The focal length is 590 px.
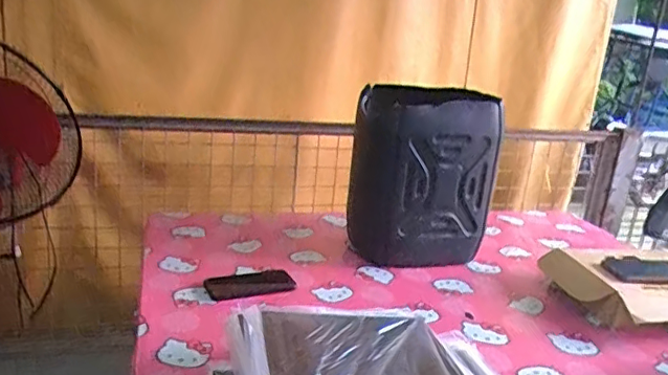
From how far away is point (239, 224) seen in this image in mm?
1489

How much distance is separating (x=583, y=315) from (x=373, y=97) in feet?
2.036

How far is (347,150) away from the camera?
5.161 ft

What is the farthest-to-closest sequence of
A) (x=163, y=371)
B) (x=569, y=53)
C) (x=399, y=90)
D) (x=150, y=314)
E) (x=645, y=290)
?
(x=569, y=53) → (x=399, y=90) → (x=645, y=290) → (x=150, y=314) → (x=163, y=371)

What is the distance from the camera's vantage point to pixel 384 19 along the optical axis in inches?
69.86

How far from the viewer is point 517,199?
1.849 m

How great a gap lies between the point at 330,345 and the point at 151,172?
0.878 metres

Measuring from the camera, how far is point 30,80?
3.420 feet

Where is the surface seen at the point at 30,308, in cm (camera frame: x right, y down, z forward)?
(-80.6, 32.2, 155.9)

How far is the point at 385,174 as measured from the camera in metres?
1.260

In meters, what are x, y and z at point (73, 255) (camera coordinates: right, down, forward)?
(-0.664, 0.172, 1.496)

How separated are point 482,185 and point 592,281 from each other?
0.952 feet

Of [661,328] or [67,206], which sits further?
[67,206]

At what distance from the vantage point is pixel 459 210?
4.147 feet

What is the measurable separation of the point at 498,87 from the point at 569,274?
3.110 ft

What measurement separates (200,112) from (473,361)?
1.183 metres

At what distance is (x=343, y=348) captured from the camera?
803 mm

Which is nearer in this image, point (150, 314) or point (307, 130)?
point (150, 314)

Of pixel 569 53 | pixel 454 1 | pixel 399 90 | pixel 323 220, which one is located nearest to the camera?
pixel 399 90

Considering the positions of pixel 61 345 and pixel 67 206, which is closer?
pixel 67 206

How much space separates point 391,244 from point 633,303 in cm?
47.1

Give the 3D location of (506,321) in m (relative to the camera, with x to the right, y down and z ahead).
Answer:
(0.323, 0.251, 1.101)

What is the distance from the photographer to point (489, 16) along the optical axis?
6.228 feet
